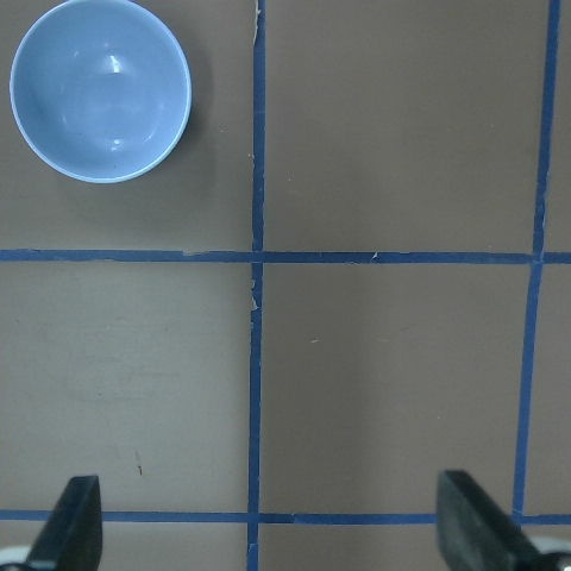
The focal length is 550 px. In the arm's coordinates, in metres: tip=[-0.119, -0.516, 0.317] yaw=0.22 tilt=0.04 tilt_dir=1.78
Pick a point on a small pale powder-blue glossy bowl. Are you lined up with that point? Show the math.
Small pale powder-blue glossy bowl: pixel (101, 94)
Where the gripper would land: (239, 325)
Gap right in the picture ≈ -0.110 m
Gap up in the picture ≈ 0.199 m
Picture right, in the arm's axes = (cos(yaw), sin(yaw)) = (cos(0.22), sin(0.22)) = (0.976, 0.218)
Picture up, in the arm's axes = (-sin(yaw), cos(yaw)) = (-0.218, 0.976)
Move = gap right · picture right + gap up · picture up = -0.110 · (0.976, 0.218) + 0.199 · (-0.218, 0.976) = (-0.151, 0.170) m
Goal = tip + move = (-0.119, -0.516) + (-0.151, 0.170) = (-0.270, -0.346) m
Distance to move = √((-0.151)² + 0.170²) = 0.227 m
Lined up (within 0.02 m)? 0.227 ≥ 0.02, so no
